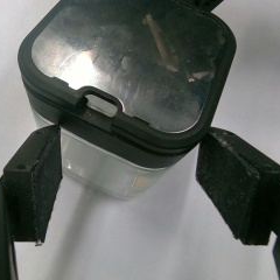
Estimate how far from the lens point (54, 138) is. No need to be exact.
~9cm.

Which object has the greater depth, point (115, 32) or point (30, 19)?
Point (30, 19).

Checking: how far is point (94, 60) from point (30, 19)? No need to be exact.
~15cm.

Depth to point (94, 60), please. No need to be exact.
~10cm.

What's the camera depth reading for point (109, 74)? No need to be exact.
~10cm.

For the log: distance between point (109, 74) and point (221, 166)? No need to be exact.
~5cm.

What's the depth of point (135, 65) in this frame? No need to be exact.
~10cm.

